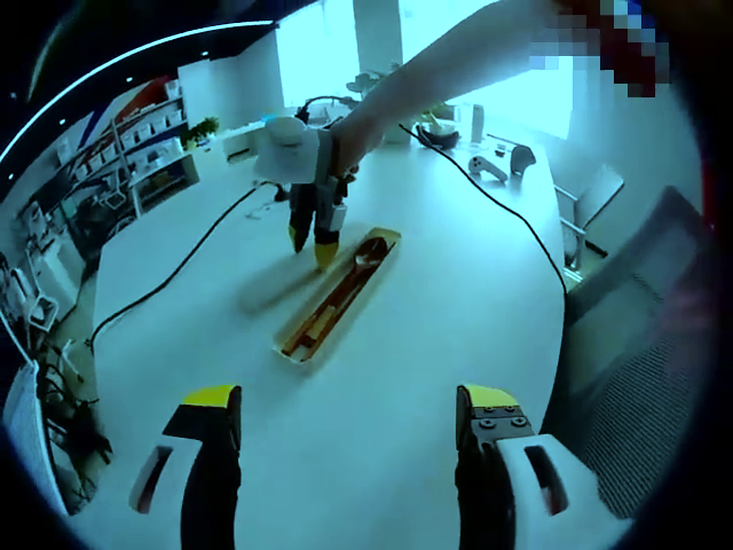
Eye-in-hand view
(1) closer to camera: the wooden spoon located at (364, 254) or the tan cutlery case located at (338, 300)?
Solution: The tan cutlery case
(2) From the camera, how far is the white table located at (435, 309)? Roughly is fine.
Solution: 276 millimeters
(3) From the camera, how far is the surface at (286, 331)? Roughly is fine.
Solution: 263 millimeters
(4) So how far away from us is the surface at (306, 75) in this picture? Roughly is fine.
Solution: 2843 millimeters
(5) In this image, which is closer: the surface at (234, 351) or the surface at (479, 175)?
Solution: The surface at (234, 351)
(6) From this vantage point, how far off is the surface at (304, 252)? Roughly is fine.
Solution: 374 millimeters
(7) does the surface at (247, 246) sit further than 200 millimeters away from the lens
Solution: Yes
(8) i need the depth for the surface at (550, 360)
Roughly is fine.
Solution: 205 millimeters
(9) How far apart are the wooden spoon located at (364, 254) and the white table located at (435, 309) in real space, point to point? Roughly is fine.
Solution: 121 millimeters
